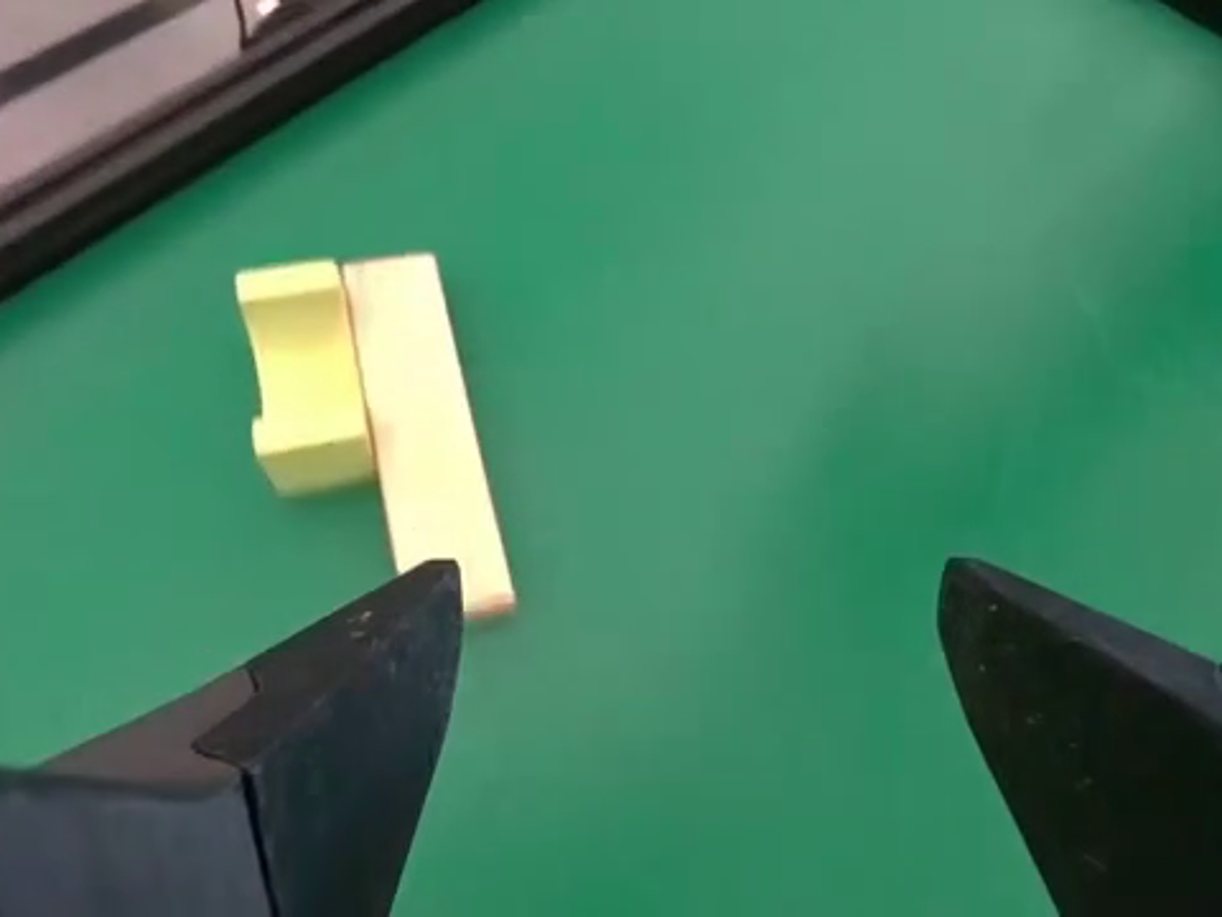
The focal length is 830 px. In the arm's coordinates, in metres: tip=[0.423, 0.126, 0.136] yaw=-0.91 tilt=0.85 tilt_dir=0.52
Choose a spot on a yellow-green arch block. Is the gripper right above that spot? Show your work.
Yellow-green arch block: pixel (296, 378)
Going straight down, the gripper lands at: (586, 763)
Offset right in the picture ≈ -0.091 m
Offset up in the picture ≈ 0.103 m
Picture right, in the arm's axes = (cos(yaw), sin(yaw)) = (cos(-0.91), sin(-0.91)) = (0.614, -0.790)
Picture up, in the arm's axes = (-sin(yaw), cos(yaw)) = (0.790, 0.614)
Move = offset right * picture right + offset up * picture up = -0.091 * (0.614, -0.790) + 0.103 * (0.790, 0.614) = (0.025, 0.135) m
New position = tip + move = (0.423, 0.126) + (0.025, 0.135) = (0.448, 0.261) m
Length of the move = sqrt(0.025^2 + 0.135^2) = 0.137 m
Lined up (within 0.02 m)? 0.137 >= 0.02, so no
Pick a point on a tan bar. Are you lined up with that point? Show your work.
Tan bar: pixel (423, 426)
Going straight down, the gripper lands at: (586, 763)
Offset right in the picture ≈ -0.053 m
Offset up in the picture ≈ 0.092 m
Picture right, in the arm's axes = (cos(yaw), sin(yaw)) = (cos(-0.91), sin(-0.91)) = (0.614, -0.790)
Picture up, in the arm's axes = (-sin(yaw), cos(yaw)) = (0.790, 0.614)
Move = offset right * picture right + offset up * picture up = -0.053 * (0.614, -0.790) + 0.092 * (0.790, 0.614) = (0.040, 0.098) m
New position = tip + move = (0.423, 0.126) + (0.040, 0.098) = (0.463, 0.224) m
Length of the move = sqrt(0.040^2 + 0.098^2) = 0.106 m
Lined up (within 0.02 m)? 0.106 >= 0.02, so no
